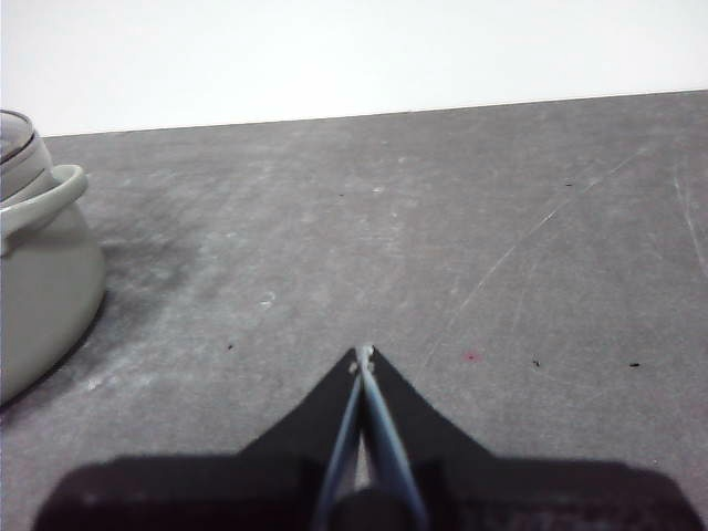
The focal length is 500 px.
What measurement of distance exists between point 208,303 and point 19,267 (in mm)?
128

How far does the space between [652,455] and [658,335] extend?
0.088m

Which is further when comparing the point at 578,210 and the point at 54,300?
the point at 578,210

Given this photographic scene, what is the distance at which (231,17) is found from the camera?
0.720 meters

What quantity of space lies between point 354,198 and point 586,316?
26.5cm

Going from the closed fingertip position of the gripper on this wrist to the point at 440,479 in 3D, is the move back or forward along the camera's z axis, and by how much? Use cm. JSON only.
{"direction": "back", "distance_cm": 7.6}

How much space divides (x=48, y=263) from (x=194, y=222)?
0.209m

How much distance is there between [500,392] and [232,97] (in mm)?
671

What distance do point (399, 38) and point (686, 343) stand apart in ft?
1.847

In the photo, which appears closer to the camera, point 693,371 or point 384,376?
point 384,376

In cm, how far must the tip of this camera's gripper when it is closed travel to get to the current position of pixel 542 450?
15.3

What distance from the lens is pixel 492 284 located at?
14.09 inches

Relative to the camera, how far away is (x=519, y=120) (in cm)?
65.4

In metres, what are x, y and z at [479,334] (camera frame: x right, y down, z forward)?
(0.074, 0.045, 0.316)

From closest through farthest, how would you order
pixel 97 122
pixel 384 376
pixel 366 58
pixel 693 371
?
pixel 384 376
pixel 693 371
pixel 366 58
pixel 97 122

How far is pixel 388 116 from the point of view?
0.741 m

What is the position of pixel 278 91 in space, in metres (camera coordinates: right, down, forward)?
(-0.130, -0.266, 0.769)

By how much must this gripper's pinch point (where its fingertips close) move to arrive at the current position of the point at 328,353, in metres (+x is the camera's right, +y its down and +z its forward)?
(-0.022, 0.032, 0.186)

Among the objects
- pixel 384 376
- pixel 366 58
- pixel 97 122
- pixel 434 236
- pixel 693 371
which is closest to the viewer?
pixel 384 376

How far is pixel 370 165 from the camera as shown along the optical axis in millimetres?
584

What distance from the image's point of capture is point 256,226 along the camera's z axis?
0.486 meters

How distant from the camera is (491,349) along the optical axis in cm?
30.4

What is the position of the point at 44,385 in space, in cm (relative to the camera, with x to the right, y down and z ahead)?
(-20.7, 7.9, 32.6)

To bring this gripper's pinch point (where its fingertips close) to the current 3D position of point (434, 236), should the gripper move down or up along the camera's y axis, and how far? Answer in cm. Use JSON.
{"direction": "up", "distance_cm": 5.0}

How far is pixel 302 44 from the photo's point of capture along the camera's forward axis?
0.725m

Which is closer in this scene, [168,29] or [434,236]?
[434,236]

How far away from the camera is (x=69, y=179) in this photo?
0.288 metres
